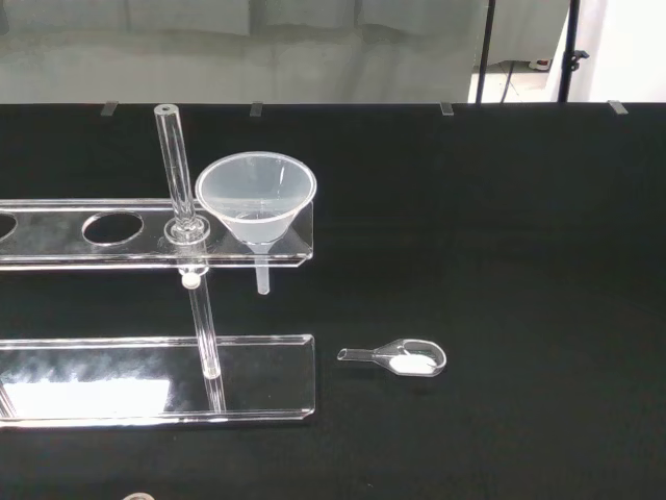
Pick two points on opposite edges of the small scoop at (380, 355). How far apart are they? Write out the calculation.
Actual size ~ 10.6 cm
Edges: (338, 353), (446, 359)
Apparent size = sqrt((446 - 338)**2 + (359 - 353)**2) = 108 px
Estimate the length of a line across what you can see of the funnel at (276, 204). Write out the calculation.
Actual size ~ 7.5 cm
Edges: (231, 234), (314, 179)
Apparent size = sqrt((314 - 231)**2 + (234 - 179)**2) = 100 px
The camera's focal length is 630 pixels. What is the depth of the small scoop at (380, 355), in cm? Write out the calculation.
Distance from the camera = focal length * actual size / apparent size = 630 * 10.6 / 108 = 61.8 cm
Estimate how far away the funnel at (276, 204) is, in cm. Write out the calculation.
Distance from the camera = focal length * actual size / apparent size = 630 * 7.5 / 100 = 47.2 cm
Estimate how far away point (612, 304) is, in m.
0.70
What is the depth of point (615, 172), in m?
0.91
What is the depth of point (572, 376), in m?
0.63
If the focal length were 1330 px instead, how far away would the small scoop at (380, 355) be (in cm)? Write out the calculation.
Distance from the camera = focal length * actual size / apparent size = 1330 * 10.6 / 108 = 130.5 cm
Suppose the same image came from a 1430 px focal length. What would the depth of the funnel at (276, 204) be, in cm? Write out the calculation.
Distance from the camera = focal length * actual size / apparent size = 1430 * 7.5 / 100 = 107.2 cm
